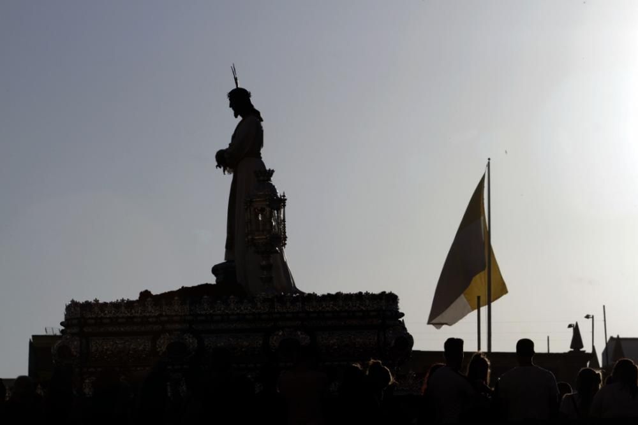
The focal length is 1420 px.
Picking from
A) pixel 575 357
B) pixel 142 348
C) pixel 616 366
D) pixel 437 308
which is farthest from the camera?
pixel 575 357

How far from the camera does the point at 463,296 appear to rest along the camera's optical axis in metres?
35.3

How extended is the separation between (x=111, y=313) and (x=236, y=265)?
5.24 m

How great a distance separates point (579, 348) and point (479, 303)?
20491 mm

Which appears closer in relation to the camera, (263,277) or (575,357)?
(263,277)

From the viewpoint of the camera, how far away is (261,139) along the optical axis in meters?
31.2

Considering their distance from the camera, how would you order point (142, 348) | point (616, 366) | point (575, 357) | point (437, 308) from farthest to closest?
point (575, 357) → point (437, 308) → point (142, 348) → point (616, 366)

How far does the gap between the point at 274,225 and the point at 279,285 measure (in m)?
1.22

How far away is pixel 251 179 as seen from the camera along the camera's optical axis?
1207 inches

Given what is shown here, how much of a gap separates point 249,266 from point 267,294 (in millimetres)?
2730

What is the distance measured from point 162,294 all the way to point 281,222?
3.68 metres

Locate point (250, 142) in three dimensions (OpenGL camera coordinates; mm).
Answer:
(-1497, 1532, -30953)

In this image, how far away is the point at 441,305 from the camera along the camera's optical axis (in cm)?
3472

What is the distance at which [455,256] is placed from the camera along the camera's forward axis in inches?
1414

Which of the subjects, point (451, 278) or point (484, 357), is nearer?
point (484, 357)

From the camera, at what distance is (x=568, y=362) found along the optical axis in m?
50.8

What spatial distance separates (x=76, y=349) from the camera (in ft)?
82.5

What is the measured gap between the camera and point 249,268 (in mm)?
29203

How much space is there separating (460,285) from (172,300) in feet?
38.4

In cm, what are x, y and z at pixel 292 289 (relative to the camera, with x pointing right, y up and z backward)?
(-54, -158, -2897)

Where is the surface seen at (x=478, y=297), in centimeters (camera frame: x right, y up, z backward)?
(400, -215, -3566)

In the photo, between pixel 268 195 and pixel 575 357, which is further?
pixel 575 357

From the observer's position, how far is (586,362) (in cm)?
5172
